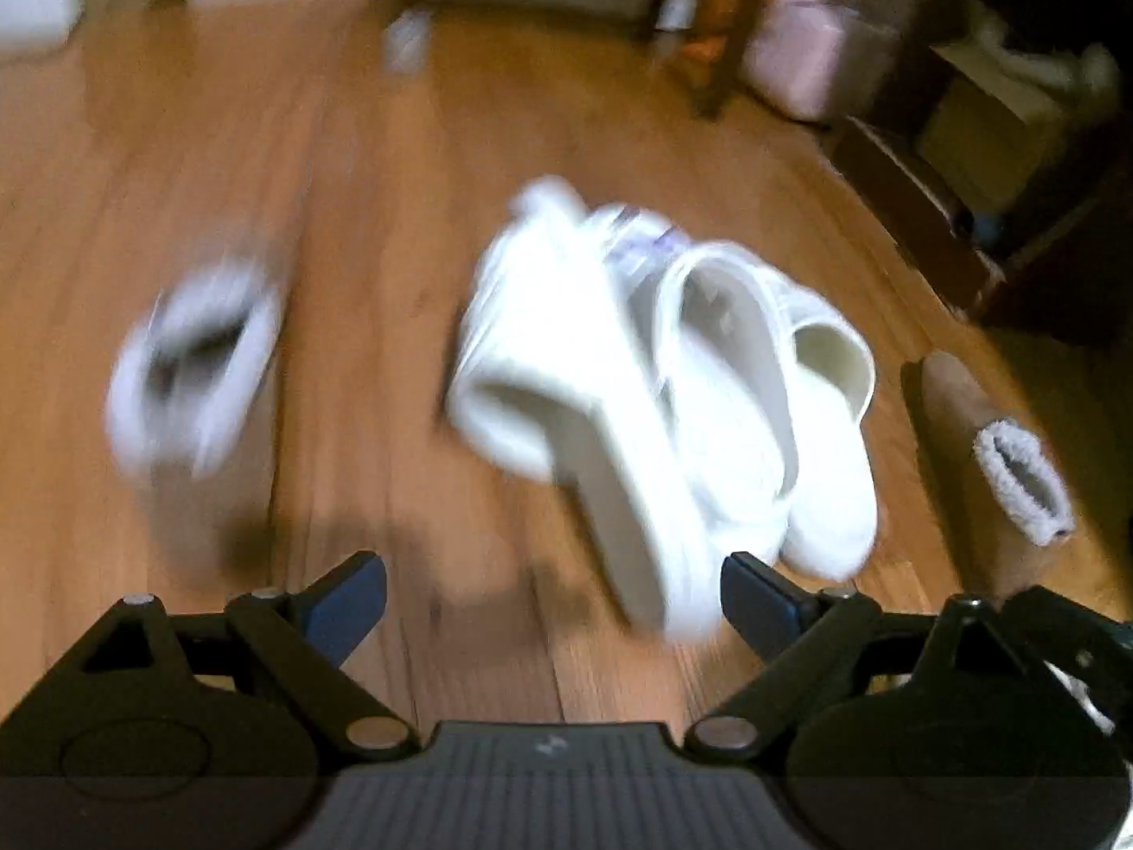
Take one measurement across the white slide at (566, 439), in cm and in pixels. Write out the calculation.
Real size ≈ 22.0 cm
Endpoints: (491, 245), (638, 624)
Size in the image = √((638 − 491)² + (624 − 245)²) = 407 px
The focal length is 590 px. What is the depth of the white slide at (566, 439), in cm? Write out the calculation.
Distance from the camera = focal length × real size ÷ size in the image = 590 × 22.0 ÷ 407 = 31.9 cm
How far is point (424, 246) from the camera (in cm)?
44.1
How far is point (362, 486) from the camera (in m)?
0.323
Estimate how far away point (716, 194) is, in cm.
58.3
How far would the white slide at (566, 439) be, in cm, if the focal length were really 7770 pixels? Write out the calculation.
Distance from the camera = focal length × real size ÷ size in the image = 7770 × 22.0 ÷ 407 = 420.0 cm
